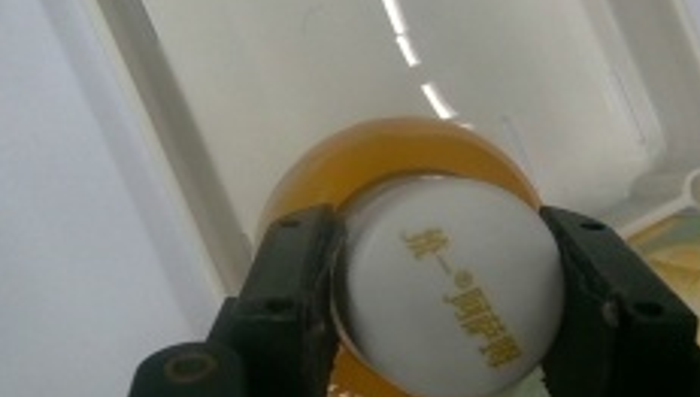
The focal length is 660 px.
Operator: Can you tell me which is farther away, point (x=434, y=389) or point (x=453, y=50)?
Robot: point (x=453, y=50)
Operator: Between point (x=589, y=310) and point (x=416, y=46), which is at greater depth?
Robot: point (x=416, y=46)
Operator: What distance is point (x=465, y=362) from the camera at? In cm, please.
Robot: 9.2 centimeters
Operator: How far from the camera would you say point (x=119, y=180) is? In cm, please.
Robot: 25.3 centimeters
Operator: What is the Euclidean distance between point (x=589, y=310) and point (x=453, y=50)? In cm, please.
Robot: 20.5 centimeters
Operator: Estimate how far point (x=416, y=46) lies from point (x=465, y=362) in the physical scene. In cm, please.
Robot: 19.9 centimeters
